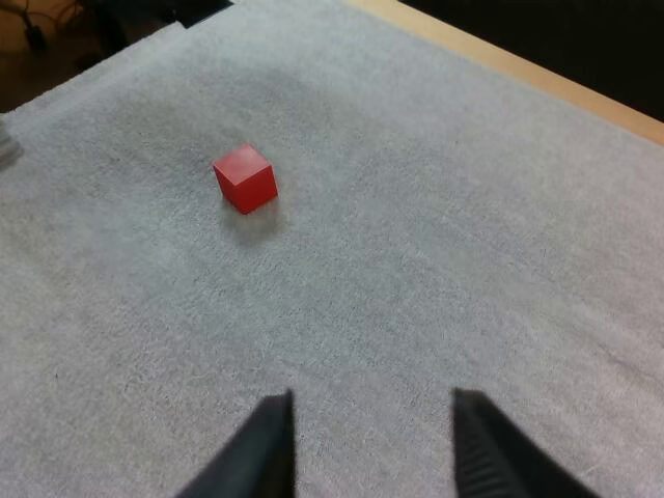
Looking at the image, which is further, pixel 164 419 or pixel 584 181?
pixel 584 181

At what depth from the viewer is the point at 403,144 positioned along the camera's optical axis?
2.050ft

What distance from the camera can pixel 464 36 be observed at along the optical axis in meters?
0.734

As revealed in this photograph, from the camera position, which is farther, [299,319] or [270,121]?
[270,121]

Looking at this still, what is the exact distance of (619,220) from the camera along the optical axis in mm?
546

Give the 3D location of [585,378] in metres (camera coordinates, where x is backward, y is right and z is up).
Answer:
(-0.457, 0.177, -0.086)

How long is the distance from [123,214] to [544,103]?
0.429 meters

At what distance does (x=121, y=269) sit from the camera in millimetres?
547

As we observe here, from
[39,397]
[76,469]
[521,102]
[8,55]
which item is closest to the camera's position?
[76,469]

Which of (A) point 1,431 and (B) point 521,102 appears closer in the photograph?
(A) point 1,431

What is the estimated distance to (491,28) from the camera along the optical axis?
2.493ft

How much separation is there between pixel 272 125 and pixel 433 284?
0.845 feet

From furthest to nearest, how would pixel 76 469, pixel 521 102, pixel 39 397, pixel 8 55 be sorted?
pixel 8 55, pixel 521 102, pixel 39 397, pixel 76 469

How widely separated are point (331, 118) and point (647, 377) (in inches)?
15.01

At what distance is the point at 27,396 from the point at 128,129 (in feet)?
0.997

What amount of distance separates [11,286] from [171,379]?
0.178 metres

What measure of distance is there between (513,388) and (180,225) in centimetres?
31.9

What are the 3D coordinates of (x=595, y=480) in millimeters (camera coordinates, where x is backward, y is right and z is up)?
(-412, 165, -144)

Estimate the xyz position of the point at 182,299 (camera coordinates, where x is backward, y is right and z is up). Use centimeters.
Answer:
(-52.4, -13.0, -3.4)

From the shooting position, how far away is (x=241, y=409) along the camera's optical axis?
45.9cm

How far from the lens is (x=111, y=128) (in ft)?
2.186

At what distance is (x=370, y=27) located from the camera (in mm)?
756

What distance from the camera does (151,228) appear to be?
575mm
